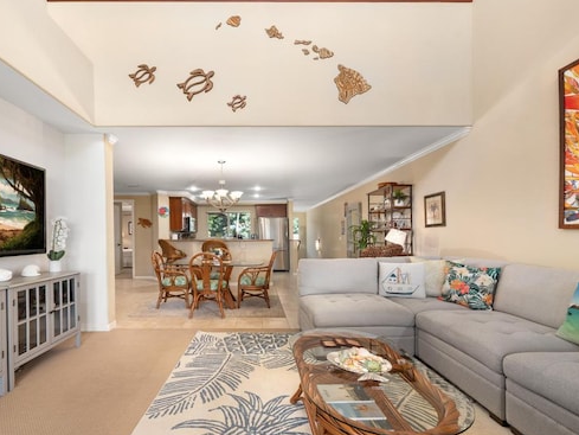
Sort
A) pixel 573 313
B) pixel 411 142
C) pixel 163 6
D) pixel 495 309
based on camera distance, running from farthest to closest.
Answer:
1. pixel 411 142
2. pixel 163 6
3. pixel 495 309
4. pixel 573 313

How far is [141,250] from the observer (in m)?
8.58

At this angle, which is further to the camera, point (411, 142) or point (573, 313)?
point (411, 142)

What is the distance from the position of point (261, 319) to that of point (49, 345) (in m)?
2.30

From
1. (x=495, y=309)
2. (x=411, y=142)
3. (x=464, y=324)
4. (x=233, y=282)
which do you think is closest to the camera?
(x=464, y=324)

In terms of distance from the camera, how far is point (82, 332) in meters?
3.81

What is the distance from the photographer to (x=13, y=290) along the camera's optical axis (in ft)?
7.78

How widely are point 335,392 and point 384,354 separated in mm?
493

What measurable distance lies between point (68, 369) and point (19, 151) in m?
2.02

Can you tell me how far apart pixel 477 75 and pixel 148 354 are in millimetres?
4337

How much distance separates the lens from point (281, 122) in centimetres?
361

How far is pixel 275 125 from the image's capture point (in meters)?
3.61

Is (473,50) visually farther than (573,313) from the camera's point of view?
Yes

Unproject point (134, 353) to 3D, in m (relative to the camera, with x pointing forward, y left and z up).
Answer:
(3.09, 1.44, -1.27)

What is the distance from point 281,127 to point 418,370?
9.23 ft

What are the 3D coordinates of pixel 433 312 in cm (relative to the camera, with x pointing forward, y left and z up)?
(264, -118, -77)

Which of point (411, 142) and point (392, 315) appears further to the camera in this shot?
point (411, 142)

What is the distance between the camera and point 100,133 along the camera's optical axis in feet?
12.5

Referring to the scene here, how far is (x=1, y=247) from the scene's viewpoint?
8.82 feet

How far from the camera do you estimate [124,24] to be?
11.6 ft

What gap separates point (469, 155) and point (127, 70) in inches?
151

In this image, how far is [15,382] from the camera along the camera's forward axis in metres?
2.50

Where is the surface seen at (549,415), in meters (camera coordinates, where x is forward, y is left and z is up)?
(1.49, -1.22, -0.93)
